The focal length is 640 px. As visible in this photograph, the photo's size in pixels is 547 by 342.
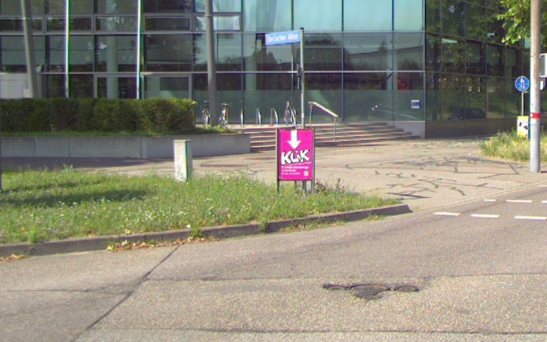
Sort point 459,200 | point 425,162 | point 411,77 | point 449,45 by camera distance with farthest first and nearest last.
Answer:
point 449,45 → point 411,77 → point 425,162 → point 459,200

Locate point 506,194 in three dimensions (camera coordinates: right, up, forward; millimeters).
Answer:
(4589, -470, 12137)

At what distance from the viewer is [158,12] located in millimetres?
33748

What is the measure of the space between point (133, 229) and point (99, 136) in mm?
12504

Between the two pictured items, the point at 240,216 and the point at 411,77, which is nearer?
the point at 240,216

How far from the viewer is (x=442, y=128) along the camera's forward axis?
3338cm

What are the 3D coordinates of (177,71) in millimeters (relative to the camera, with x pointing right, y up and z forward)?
(-4864, 5003, 33659)

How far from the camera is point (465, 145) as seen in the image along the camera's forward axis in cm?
2407

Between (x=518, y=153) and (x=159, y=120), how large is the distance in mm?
11757

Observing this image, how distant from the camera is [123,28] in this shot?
40.1 meters

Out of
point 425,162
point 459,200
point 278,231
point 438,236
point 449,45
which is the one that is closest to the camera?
point 438,236

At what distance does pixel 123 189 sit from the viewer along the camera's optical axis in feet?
37.8

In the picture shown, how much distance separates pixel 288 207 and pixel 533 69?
10093mm

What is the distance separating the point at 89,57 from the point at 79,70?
2.90 feet

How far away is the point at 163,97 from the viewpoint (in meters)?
21.3

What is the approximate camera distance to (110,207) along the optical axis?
9880mm

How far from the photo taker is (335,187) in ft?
37.6

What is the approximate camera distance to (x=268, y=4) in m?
42.8

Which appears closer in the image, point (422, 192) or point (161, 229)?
point (161, 229)

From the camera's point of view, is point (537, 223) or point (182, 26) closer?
point (537, 223)

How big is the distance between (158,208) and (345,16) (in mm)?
24696

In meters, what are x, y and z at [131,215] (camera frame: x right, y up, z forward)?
(-1.96, -0.58, 9.41)

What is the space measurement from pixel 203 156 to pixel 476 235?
462 inches
